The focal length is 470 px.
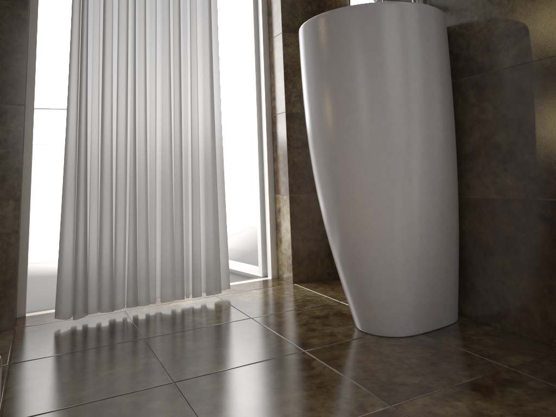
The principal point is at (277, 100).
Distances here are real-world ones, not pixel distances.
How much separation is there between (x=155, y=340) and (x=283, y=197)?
2.76ft

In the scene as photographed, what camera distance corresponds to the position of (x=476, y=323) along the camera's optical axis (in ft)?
4.43

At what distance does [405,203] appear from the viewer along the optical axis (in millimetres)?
1232

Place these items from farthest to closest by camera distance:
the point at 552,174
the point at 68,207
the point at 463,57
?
1. the point at 68,207
2. the point at 463,57
3. the point at 552,174

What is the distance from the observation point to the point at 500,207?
1.31 metres

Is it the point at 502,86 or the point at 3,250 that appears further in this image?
the point at 3,250

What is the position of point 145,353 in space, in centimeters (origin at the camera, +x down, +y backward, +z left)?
(66, -122, 35)

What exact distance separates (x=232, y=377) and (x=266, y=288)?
830mm

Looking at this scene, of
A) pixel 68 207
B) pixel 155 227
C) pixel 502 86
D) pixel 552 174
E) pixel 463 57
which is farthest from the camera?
pixel 155 227

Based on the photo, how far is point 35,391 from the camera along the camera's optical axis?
1024mm

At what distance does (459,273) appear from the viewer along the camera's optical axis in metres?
1.42

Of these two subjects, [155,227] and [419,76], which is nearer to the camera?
[419,76]

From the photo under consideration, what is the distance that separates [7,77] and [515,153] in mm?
1600

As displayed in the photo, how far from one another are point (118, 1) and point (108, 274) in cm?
96

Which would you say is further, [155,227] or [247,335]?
[155,227]

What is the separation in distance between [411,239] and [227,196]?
51.4 inches

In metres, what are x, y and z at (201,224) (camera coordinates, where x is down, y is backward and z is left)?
(0.47, -1.78, 0.29)

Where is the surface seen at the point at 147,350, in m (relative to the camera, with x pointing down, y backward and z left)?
(0.66, -1.24, 0.35)

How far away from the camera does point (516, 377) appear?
3.27 feet

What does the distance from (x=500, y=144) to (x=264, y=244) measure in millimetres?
1177

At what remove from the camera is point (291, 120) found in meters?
2.05

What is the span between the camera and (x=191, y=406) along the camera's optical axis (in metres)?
0.93

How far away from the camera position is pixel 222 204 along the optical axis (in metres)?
1.83
